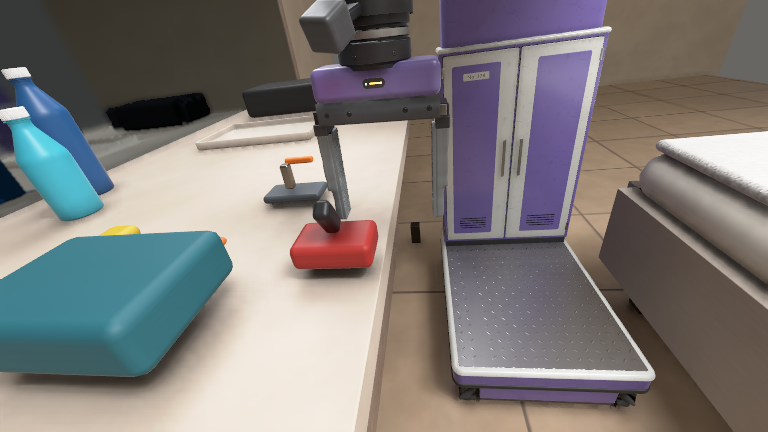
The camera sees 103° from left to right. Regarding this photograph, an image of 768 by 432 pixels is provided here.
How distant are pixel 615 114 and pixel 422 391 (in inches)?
143.87

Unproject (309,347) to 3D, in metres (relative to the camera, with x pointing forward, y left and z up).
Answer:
(0.268, 0.065, -0.115)

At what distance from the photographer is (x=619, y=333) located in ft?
2.926

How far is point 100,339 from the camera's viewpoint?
0.203 meters

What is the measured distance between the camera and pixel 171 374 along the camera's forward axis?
0.262 meters

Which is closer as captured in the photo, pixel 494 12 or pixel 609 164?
pixel 494 12

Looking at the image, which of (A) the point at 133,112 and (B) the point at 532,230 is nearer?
(A) the point at 133,112

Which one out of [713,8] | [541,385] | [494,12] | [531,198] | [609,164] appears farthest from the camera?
[713,8]

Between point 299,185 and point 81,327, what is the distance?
356 mm

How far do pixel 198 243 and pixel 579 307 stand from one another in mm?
1099

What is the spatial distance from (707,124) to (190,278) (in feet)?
13.033

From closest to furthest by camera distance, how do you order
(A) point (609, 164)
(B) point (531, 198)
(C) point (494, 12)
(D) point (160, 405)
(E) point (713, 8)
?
1. (D) point (160, 405)
2. (C) point (494, 12)
3. (B) point (531, 198)
4. (A) point (609, 164)
5. (E) point (713, 8)

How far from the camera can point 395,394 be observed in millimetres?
1011

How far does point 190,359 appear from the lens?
0.895 ft

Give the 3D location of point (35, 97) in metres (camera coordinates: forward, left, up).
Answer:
(0.587, 0.667, 0.227)

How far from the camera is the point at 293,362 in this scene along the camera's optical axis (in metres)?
0.257

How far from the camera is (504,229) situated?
1.270 m

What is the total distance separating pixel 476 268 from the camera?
1.205 metres

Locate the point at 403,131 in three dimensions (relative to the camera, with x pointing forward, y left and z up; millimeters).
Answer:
(826, -52, 227)

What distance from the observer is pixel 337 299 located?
0.314 meters

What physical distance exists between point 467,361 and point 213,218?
0.759m

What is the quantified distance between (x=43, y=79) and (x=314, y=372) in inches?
39.12

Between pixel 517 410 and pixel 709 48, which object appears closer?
pixel 517 410
